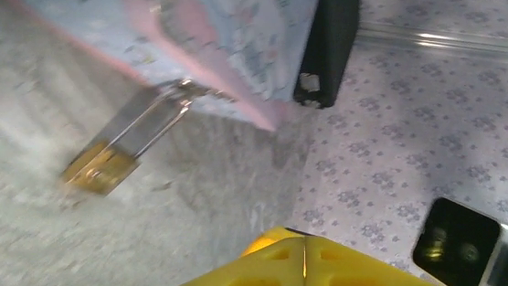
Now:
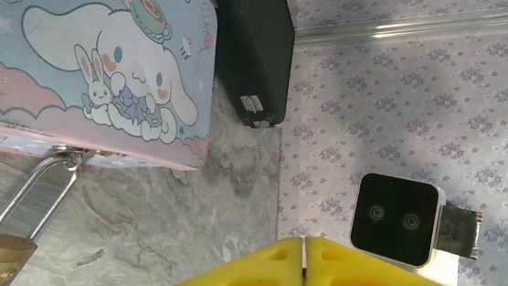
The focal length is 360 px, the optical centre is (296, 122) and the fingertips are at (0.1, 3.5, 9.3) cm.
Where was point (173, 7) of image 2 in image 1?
out of view
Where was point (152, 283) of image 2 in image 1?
[197, 224]
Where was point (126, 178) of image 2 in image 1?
[200, 124]
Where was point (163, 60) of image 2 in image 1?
[278, 24]
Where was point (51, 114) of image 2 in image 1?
[210, 50]
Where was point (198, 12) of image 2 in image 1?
out of view
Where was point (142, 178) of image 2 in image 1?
[211, 127]
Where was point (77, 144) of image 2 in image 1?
[208, 82]
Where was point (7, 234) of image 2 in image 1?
[120, 148]
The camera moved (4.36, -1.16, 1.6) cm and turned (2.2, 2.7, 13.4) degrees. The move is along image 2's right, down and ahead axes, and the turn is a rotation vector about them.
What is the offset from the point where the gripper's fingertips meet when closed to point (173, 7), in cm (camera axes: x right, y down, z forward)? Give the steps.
In image 1: out of view, so can't triangulate
Depth by eye: about 22.1 cm
Right of the camera: about -7.7 cm
Down from the camera: about -7.1 cm
Offset = (right, down, depth) - fingertips = (-7.7, -7.1, 22.1) - (0.1, 3.5, 9.3) = (-7.8, -10.6, 12.8) cm
Is that point where the fingertips would close? no
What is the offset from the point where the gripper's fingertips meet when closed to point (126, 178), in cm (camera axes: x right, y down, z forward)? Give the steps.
In image 1: (200, 124)
Lens distortion: small
Corrected for the turn = (200, 124) rotated by (-2.2, -2.7, -13.4) degrees = (186, 162)
Disparity in x = 186 - 126 = 60 px
Pixels from centre = 186 - 296 = -110 px
Depth = (focal length * move right - pixels from centre * move ahead) / disparity = (360 * 4.36 - (-110) * 1.6) / 60 = (1569.6 - (-176)) / 60 = 1745.6 / 60 = 29.1 cm
Right of the camera = (x - centre x) * depth / focal length = (126 - 296) * 29.1 / 360 = -13.7 cm
Down from the camera = (y - centre y) * depth / focal length = (178 - 122) * 29.1 / 360 = 4.5 cm
Offset = (right, down, depth) - fingertips = (-13.7, 4.5, 29.1) - (0.1, 3.5, 9.3) = (-13.8, 1.0, 19.8) cm
Is that point where the fingertips would close? no
